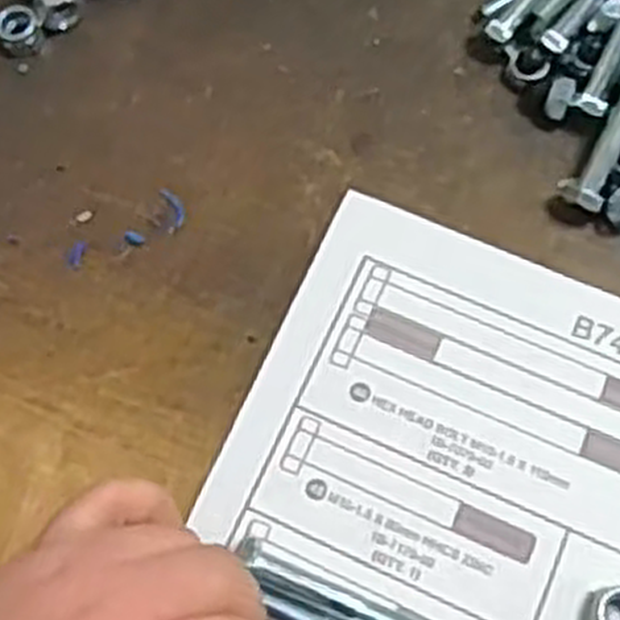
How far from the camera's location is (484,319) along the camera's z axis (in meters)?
0.377

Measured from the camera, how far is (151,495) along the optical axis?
33.3 cm

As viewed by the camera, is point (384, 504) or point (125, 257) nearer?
point (384, 504)

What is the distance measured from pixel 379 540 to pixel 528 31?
20.6cm

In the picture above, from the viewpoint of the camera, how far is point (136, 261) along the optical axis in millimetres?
397

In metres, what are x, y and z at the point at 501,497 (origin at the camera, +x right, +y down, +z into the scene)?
(0.065, 0.063, 0.355)

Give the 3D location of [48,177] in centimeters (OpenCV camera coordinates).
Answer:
(-10.4, -5.3, 40.9)

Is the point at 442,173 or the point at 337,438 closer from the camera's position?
the point at 337,438

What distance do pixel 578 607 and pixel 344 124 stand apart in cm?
19.7

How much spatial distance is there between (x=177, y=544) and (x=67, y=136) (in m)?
0.184

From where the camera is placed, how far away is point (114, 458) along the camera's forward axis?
14.59 inches

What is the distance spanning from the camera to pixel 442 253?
1.270 feet

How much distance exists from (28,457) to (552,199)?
0.213 m

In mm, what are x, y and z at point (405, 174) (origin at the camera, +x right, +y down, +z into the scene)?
(37, -53, 402)

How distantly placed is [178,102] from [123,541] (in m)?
0.187

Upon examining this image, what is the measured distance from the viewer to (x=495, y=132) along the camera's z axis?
40.6 cm

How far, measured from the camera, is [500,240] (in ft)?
1.280

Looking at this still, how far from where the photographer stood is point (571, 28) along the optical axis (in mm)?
403

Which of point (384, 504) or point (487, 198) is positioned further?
point (487, 198)

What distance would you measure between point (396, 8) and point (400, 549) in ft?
0.723

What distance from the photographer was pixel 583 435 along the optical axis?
14.17 inches
